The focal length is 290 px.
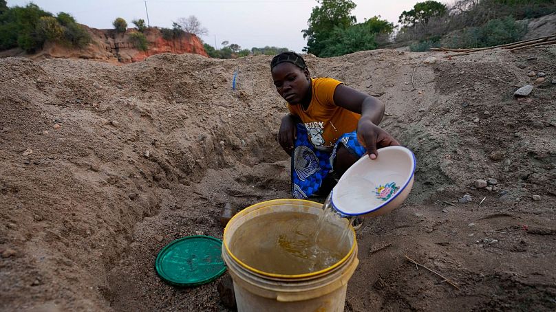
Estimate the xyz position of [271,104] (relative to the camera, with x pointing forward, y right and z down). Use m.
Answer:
(4.18, -0.09, -0.75)

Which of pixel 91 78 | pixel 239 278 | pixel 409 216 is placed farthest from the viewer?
pixel 91 78

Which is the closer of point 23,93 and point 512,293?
point 512,293

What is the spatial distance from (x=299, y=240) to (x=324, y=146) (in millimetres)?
976

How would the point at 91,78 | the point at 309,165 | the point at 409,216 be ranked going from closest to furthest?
1. the point at 409,216
2. the point at 309,165
3. the point at 91,78

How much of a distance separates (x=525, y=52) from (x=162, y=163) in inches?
162

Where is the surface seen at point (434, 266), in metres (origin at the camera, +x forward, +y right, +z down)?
(1.58, 0.85, 0.61)

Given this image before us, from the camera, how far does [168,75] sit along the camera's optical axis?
384cm

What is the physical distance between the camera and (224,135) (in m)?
3.45

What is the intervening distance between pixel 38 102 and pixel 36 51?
15785 millimetres

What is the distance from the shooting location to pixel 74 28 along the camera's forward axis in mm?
14367

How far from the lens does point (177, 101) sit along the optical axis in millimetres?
3594

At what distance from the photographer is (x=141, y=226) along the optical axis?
6.95ft

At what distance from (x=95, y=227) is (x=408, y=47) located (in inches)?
518

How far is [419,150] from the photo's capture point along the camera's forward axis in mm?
2658

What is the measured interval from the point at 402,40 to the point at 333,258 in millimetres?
15198

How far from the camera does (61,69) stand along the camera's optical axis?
3357 mm

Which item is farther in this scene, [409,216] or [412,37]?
[412,37]

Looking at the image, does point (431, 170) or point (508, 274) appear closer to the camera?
point (508, 274)

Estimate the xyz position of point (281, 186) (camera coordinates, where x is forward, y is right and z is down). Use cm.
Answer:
(304, 4, 32)

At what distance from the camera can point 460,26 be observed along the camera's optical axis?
1130cm

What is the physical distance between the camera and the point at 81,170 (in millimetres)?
2059

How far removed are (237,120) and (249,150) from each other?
1.41ft
